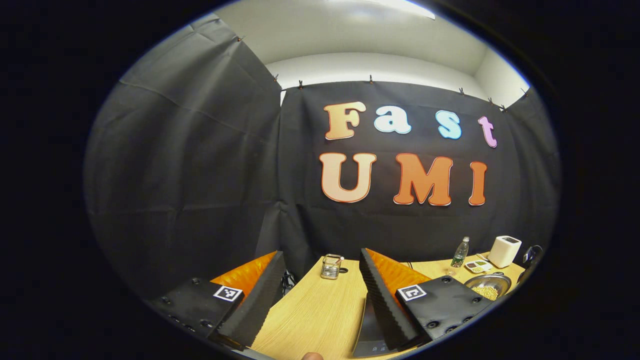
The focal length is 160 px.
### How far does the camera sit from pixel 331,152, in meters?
Close to 0.964 m.

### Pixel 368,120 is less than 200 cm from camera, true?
Yes.

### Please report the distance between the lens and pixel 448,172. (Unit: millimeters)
732 mm, roughly.

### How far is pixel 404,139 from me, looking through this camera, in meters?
It's roughly 0.833 m from the lens.

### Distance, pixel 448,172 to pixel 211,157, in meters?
Best guess: 1.222 m.

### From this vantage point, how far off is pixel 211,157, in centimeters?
Estimated at 52.6 cm.

